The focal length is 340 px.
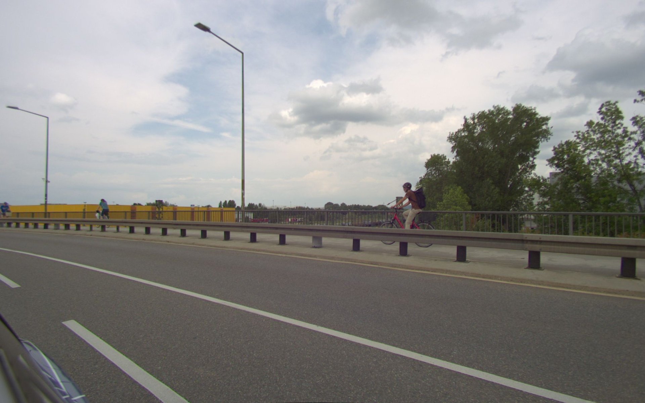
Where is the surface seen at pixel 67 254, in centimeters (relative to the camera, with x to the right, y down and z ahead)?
(-772, 161, 1034)

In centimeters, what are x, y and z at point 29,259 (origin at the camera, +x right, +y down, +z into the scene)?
(-797, 160, 927)

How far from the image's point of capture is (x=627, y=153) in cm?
2616

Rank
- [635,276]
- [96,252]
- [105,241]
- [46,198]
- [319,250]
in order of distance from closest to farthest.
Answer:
[635,276]
[319,250]
[96,252]
[105,241]
[46,198]

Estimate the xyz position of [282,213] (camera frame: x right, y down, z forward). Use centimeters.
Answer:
(-146, 52, 1399)

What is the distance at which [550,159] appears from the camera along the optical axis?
32.7 meters

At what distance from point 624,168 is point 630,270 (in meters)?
28.5

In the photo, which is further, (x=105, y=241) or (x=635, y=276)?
(x=105, y=241)

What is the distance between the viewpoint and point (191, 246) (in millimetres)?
11420

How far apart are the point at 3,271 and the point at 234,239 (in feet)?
20.4

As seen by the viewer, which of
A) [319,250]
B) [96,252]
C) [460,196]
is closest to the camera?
[319,250]

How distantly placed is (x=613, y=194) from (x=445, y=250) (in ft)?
109

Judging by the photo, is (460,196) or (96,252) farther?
(460,196)

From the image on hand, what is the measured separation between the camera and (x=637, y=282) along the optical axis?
512 cm

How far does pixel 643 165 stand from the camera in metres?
25.6

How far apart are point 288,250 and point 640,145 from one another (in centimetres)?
3296

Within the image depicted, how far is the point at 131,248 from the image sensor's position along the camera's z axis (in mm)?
11262

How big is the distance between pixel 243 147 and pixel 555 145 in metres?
33.1

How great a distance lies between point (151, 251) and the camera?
10.4m

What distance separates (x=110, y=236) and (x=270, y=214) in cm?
749

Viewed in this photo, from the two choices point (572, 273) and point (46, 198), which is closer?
point (572, 273)

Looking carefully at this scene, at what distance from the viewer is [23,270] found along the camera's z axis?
7.71 meters

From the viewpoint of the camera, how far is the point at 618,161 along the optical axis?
28.8 metres
